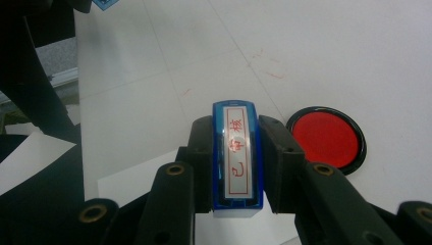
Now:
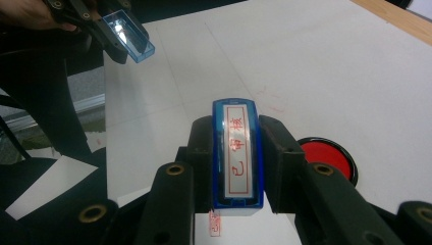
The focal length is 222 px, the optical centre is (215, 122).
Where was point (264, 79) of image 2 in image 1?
[261, 40]
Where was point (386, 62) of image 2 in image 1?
[401, 19]
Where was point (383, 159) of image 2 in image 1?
[394, 130]
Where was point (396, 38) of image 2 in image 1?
out of view
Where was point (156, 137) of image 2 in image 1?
[138, 109]
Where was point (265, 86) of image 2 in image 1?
[262, 48]
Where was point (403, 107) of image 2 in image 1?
[419, 71]
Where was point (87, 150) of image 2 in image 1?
[68, 125]
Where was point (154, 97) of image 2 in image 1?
[135, 63]
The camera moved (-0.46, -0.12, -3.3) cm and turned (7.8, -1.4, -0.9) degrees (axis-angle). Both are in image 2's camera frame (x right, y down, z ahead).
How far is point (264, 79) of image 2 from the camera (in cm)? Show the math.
Match in image 1: (261, 40)
Lens distortion: small
Corrected for the turn = (261, 40) rotated by (-7.8, 1.4, 0.9) degrees = (266, 73)
Disparity in y = 73 − 79 = -6 px, too small to triangulate
Depth ≈ 32.6 cm
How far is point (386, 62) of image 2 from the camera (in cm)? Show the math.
Match in image 1: (401, 19)
Lens distortion: small
Corrected for the turn = (401, 19) rotated by (-7.8, 1.4, 0.9) degrees = (402, 55)
Disparity in x = 402 − 386 = 16 px
Pixels from centre = 402 − 215 = 187 px
Depth = (focal length × move right − pixels from centre × move ahead) ÷ disparity = (222 × (-0.46) − 187 × (-3.3)) ÷ 16 = (-102.12 − (-617.1)) ÷ 16 = 514.98 ÷ 16 = 32.2 cm
